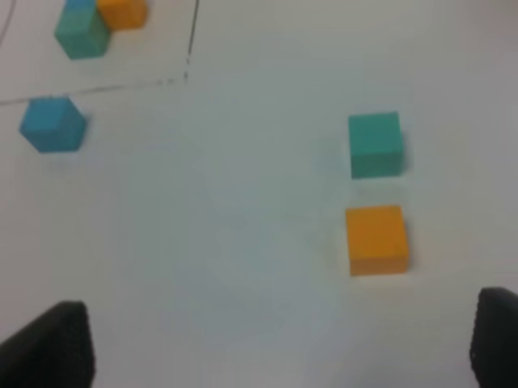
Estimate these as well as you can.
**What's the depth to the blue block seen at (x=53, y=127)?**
43.6 centimetres

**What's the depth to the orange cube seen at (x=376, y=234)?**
34.1 centimetres

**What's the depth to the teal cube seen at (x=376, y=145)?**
37.5 centimetres

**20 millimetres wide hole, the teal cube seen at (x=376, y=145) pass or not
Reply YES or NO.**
NO

